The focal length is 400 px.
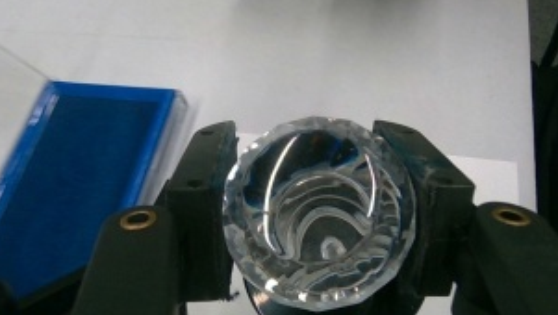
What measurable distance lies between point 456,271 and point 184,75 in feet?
0.687

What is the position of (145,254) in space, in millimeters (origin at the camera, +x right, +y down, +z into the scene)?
(-23, 17, 67)

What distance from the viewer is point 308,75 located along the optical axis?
0.786 ft

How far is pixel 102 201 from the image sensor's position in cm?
20.3

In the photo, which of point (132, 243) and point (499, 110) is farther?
point (499, 110)

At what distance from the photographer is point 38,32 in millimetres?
293

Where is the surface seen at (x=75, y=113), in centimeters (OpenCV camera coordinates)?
(-11.7, -2.5, 23.3)

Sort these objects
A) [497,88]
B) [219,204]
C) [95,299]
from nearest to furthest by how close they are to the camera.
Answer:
[95,299] → [219,204] → [497,88]

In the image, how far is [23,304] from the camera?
0.220 feet

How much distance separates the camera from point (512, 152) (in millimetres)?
199

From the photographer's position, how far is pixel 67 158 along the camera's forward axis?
0.219 meters

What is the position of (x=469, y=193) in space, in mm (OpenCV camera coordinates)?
(38, 7, 80)

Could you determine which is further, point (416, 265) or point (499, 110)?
point (499, 110)

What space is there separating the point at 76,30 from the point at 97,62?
0.125 ft

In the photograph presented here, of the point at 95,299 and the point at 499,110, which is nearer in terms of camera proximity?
the point at 95,299

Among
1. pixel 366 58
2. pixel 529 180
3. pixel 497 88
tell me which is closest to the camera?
pixel 529 180

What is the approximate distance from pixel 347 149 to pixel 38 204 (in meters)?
0.184

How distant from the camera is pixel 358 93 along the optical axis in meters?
0.228

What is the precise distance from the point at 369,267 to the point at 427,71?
17.7 cm

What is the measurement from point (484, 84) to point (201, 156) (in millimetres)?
184

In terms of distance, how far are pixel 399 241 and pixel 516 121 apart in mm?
161

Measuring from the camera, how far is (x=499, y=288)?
0.211 feet

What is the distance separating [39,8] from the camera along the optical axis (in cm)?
30.5
